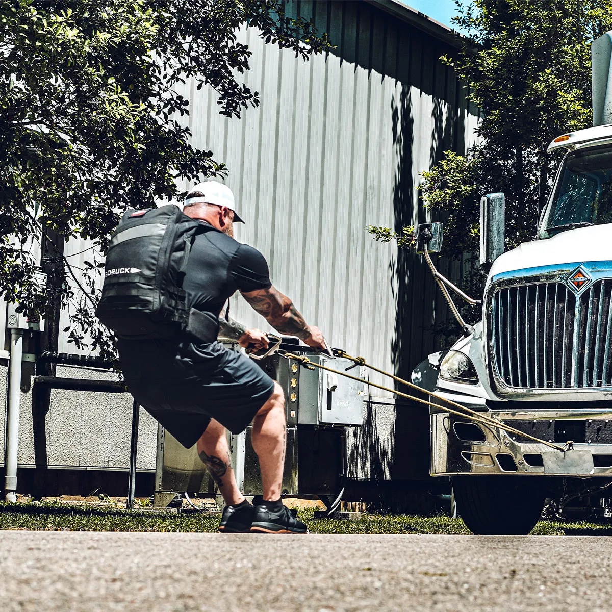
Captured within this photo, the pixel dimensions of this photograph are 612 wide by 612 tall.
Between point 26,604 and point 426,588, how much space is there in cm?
116

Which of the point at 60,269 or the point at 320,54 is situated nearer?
the point at 60,269

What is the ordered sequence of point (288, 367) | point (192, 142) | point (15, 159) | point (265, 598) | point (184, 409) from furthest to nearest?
point (192, 142), point (288, 367), point (15, 159), point (184, 409), point (265, 598)

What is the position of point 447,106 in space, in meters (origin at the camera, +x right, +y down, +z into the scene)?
(2.46, -3.47, 17.89)

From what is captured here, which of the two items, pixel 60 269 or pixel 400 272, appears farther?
pixel 400 272

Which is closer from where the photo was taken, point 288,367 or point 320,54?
point 288,367

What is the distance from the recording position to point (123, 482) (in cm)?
1290

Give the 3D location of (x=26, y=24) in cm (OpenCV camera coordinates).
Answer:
(-208, -210, 766)

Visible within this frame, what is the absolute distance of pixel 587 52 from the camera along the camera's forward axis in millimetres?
14461

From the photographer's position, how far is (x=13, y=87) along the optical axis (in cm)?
819

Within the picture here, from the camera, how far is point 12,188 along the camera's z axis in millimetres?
8281

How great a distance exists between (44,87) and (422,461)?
409 inches

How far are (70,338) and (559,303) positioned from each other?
229 inches

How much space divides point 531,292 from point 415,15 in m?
11.3

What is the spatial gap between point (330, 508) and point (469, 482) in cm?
471

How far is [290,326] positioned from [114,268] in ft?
3.36

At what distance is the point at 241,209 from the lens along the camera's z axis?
1462cm

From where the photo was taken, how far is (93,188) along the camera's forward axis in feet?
29.6

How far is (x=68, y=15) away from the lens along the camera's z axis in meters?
8.05

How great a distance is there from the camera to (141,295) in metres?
4.89

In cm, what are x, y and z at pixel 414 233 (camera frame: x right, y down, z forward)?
(91, -60, 858)

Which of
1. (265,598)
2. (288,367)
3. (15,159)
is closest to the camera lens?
(265,598)

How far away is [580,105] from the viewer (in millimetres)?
14000
